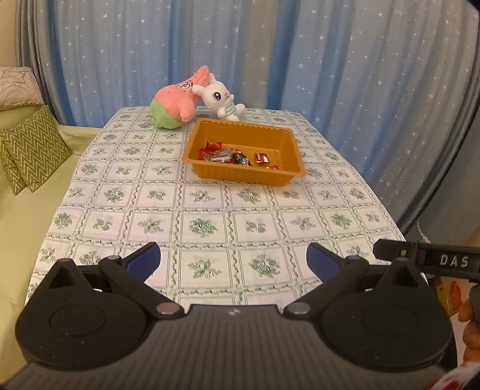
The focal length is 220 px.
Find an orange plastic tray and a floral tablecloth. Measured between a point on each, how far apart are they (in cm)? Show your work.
Orange plastic tray: at (288, 141), depth: about 59.1 cm
Floral tablecloth: at (210, 210), depth: about 44.8 cm
Offset in the image plane: about 26.2 cm
Depth offset = 59.1 - 44.8 = 14.3 cm
Distance = sqrt(offset in the image plane^2 + depth offset^2) = sqrt(26.2^2 + 14.3^2) = 29.8 cm
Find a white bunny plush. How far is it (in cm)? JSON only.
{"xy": [220, 99], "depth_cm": 67.8}
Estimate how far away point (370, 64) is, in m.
0.754
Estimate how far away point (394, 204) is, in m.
1.193
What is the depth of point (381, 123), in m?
0.875
